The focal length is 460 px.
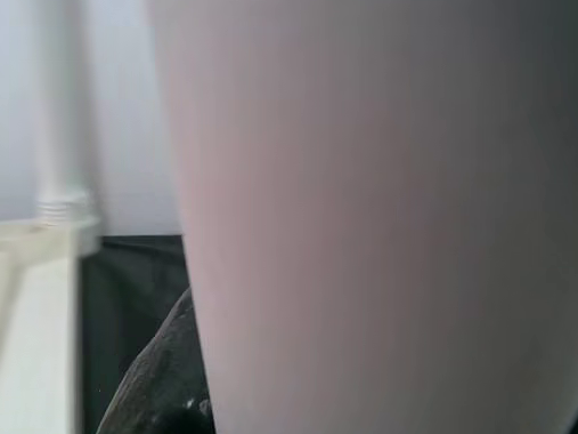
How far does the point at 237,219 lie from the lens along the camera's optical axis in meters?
0.05

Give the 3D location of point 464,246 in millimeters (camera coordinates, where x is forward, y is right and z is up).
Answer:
(47, 18, -3)

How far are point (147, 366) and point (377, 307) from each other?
33mm

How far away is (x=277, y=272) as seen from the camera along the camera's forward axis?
0.175 feet

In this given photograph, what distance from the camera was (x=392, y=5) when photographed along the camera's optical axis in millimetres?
40

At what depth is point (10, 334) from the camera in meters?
0.39

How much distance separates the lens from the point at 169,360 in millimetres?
63

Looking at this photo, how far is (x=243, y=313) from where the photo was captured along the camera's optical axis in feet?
0.19

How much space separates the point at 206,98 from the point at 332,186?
0.02 meters

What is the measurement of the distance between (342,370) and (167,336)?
0.086ft

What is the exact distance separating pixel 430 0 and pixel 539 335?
3.9 cm

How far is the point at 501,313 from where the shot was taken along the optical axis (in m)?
0.05

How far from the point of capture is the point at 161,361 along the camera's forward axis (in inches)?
2.47

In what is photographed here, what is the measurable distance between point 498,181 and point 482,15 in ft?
0.05

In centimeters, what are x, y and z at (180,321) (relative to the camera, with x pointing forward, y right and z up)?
(6.7, -1.6, -1.5)

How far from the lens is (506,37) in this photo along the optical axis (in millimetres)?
40

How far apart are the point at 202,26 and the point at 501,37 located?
29mm

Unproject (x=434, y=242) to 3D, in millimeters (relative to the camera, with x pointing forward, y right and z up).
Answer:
(47, 15, -3)
